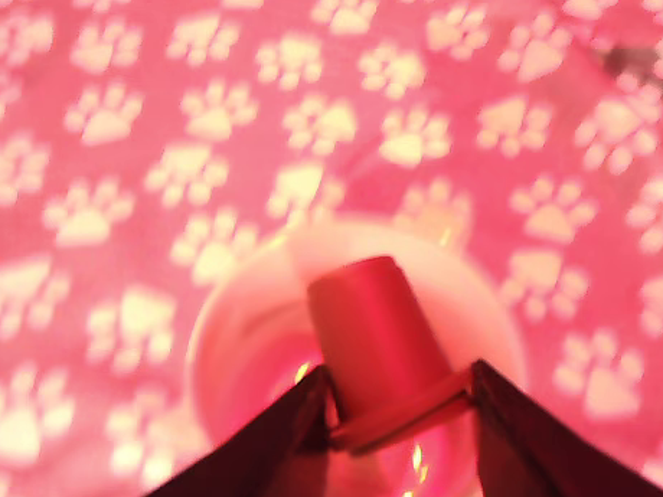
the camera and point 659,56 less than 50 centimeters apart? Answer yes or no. Yes
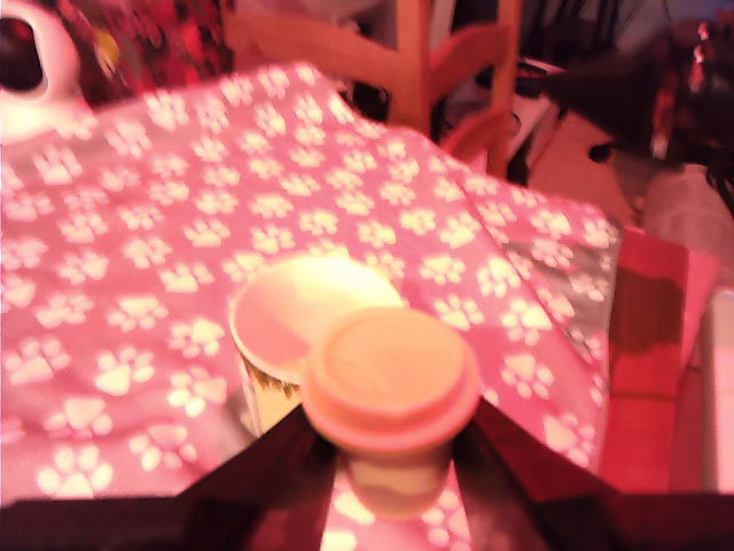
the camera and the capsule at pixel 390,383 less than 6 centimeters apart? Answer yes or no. No
